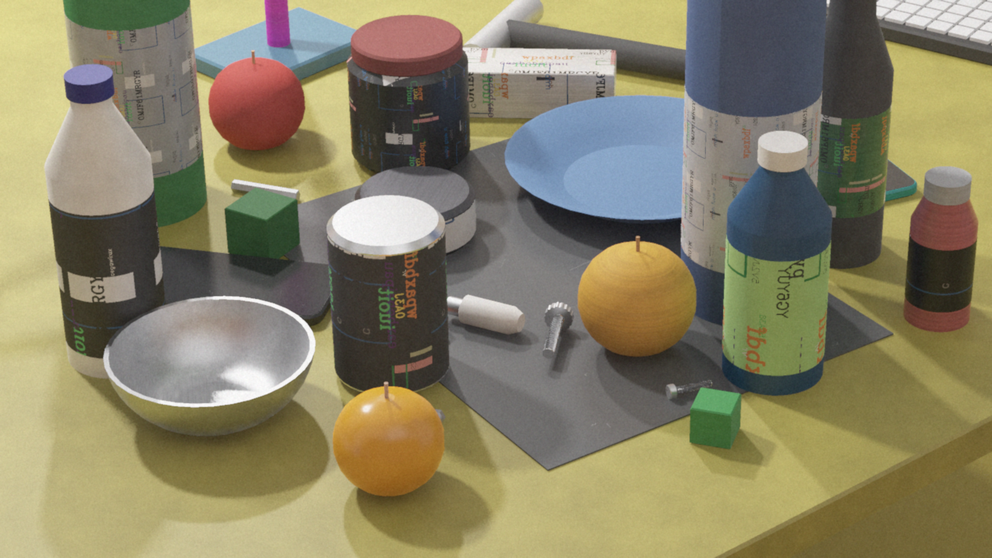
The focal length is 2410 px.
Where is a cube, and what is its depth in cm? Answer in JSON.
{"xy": [715, 418], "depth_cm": 146.3}
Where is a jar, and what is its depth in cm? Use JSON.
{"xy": [408, 93], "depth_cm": 174.8}
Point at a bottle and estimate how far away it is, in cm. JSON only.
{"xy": [101, 219], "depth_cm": 149.7}
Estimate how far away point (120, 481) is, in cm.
145.4
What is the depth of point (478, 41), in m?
1.940
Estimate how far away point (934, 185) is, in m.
1.545
